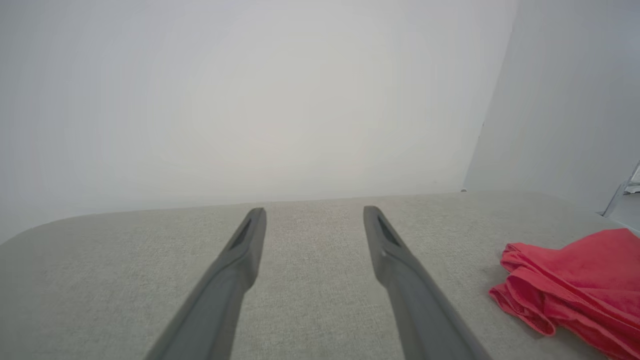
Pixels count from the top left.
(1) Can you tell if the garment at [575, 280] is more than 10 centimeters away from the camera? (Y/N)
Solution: Y
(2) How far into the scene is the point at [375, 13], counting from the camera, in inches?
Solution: 20.1
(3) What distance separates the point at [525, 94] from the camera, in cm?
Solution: 60.5
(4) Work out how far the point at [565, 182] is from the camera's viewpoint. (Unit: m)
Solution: 0.552
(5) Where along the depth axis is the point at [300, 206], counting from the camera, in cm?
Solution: 43.5
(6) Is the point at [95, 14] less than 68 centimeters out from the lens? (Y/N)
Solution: Y
